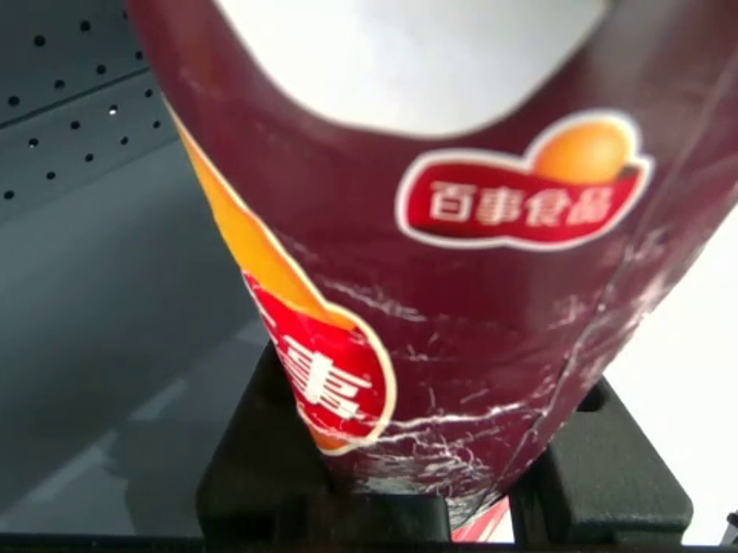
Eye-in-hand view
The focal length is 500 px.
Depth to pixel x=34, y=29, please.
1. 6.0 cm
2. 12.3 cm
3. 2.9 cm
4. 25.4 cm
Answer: 4
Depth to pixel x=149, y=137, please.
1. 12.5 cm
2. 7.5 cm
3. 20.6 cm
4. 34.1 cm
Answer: 4
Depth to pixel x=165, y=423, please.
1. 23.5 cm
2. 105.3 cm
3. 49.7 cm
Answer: 1
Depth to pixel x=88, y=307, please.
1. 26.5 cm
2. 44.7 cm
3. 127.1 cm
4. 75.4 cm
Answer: 1
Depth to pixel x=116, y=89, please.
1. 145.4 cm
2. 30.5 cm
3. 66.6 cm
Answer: 2
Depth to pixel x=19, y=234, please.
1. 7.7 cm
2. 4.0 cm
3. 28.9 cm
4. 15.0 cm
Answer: 3
